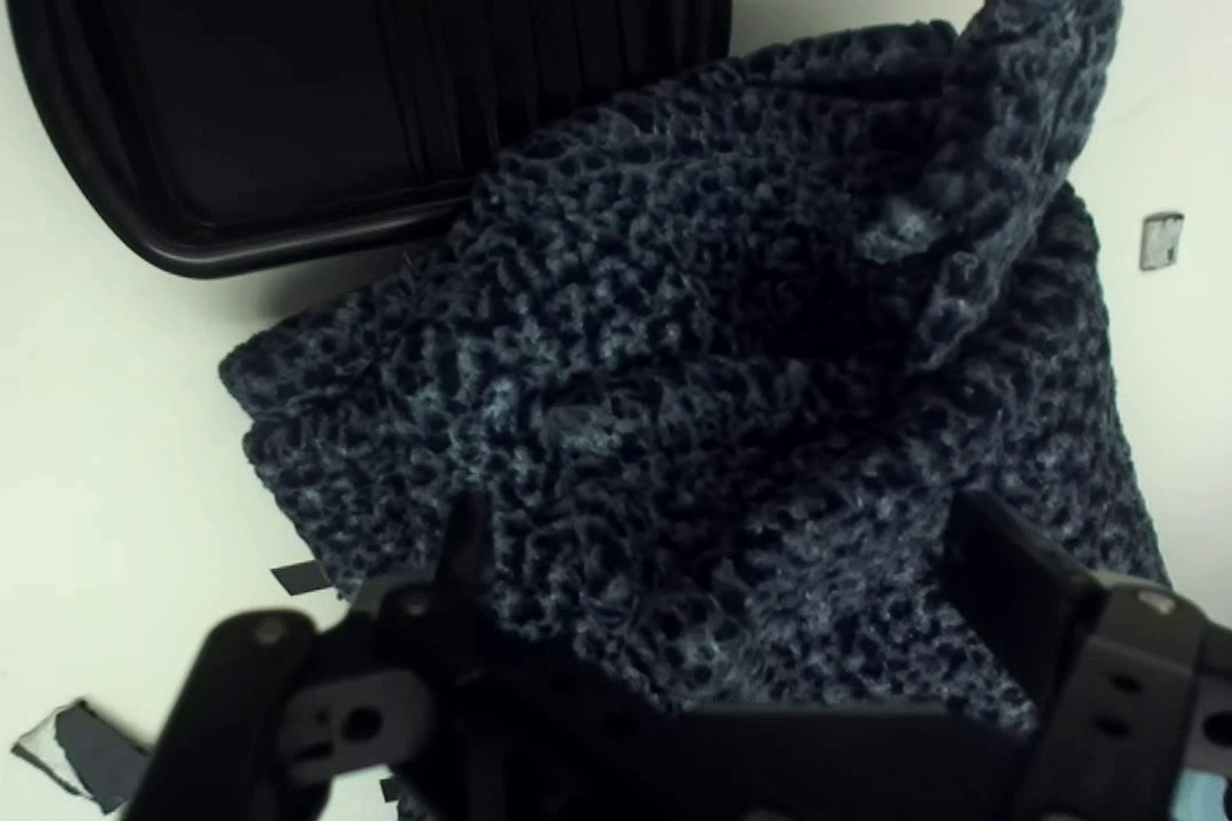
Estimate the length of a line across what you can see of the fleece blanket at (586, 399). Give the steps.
Actual size ≈ 31.0 cm
Opposite edges: (251, 427), (1110, 357)
Size in the image = sqrt((1110 - 251)^2 + (427 - 357)^2) = 862 px
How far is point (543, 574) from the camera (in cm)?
28.2
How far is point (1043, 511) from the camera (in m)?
0.268
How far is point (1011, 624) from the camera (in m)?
0.134
